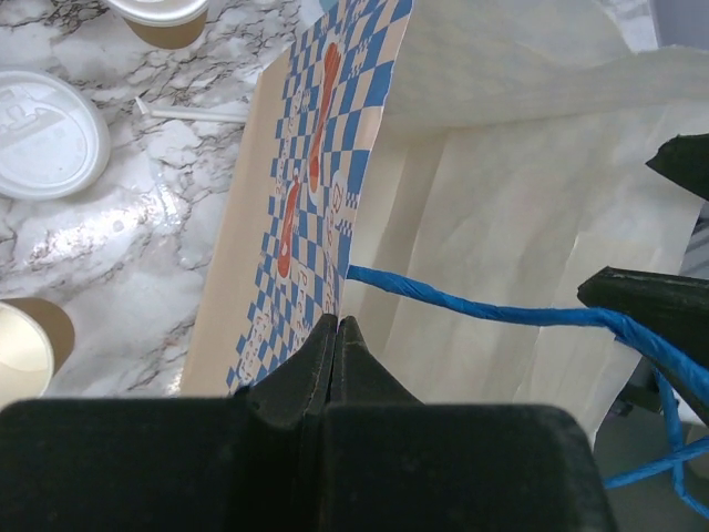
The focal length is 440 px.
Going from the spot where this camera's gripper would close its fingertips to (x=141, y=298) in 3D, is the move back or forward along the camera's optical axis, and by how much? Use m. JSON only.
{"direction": "forward", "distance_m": 0.234}

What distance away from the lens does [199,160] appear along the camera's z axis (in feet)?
1.270

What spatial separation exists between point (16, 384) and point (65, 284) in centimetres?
9.3

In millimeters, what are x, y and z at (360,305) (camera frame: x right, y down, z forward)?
(3, 34, 432)

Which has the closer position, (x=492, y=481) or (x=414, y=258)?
(x=492, y=481)

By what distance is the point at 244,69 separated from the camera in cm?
39.1

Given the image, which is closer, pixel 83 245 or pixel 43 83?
pixel 43 83

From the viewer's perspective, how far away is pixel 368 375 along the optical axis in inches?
3.63

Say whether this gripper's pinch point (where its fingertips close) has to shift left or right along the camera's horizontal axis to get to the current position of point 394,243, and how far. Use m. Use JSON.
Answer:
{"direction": "right", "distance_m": 0.041}

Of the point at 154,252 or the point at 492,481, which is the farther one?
the point at 154,252

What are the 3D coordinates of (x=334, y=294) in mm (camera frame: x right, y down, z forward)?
(-8, 8, 143)

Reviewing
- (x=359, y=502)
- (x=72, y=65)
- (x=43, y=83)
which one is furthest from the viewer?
(x=72, y=65)

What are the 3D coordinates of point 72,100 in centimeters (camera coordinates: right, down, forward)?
(-21.1, -12.6, 31.7)

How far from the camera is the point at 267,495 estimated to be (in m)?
0.049

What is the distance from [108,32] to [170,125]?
8.7 cm

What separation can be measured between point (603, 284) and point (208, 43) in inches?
15.21

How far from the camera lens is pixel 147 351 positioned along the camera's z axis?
38.8cm

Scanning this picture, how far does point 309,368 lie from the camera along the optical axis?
0.096 meters

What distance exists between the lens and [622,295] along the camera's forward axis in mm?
121

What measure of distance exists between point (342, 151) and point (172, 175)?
0.927 feet

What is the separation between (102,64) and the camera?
35.9 cm

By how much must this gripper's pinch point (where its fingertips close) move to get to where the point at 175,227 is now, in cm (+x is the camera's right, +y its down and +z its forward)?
(-15.6, -5.8, 23.7)

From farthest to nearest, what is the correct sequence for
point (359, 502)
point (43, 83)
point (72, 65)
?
point (72, 65) > point (43, 83) > point (359, 502)

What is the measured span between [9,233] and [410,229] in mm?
334

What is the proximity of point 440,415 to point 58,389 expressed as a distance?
1.437 ft

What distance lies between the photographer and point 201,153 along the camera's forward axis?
0.387m

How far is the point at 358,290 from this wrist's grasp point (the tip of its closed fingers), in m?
0.282
